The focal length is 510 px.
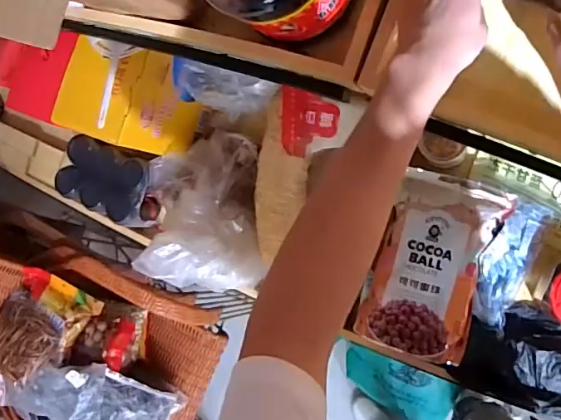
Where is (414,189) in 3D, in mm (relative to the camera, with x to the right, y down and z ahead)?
(222, -34, 828)

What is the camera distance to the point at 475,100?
517 mm

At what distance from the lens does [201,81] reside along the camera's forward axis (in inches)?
34.79

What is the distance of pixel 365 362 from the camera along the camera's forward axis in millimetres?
1402

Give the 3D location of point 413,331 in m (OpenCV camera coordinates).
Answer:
(0.212, 0.198, 0.789)

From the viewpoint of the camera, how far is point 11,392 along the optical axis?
1024 mm

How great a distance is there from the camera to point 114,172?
37.13 inches

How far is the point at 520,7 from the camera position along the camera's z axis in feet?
1.574

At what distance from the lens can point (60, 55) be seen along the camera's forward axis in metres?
0.878

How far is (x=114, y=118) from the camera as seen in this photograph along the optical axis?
804 millimetres

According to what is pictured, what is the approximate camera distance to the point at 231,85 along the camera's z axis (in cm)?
87.6

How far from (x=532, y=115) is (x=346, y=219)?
10.74 inches

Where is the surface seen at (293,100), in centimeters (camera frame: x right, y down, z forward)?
(1.9, -18.5, 85.4)
